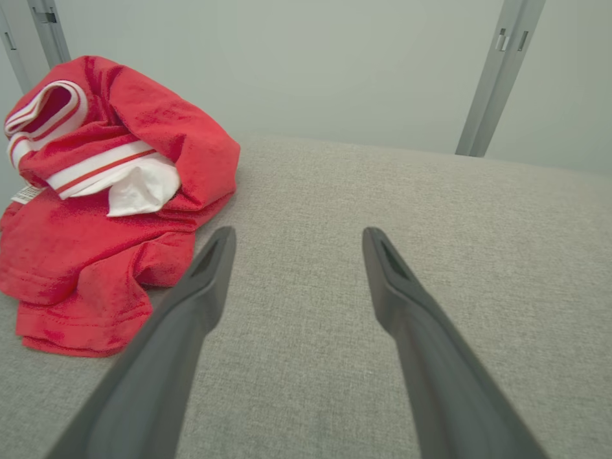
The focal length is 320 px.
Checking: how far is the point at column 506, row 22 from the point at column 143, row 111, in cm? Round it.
66 centimetres or so.
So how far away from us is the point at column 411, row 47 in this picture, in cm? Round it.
Roughly 61 centimetres from the viewpoint.
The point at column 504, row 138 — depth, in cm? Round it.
71 centimetres, roughly.
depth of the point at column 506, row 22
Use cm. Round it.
The depth is 57 centimetres.
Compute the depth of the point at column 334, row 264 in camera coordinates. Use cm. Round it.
It's about 24 centimetres away.
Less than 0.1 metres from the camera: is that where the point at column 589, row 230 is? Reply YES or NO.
NO
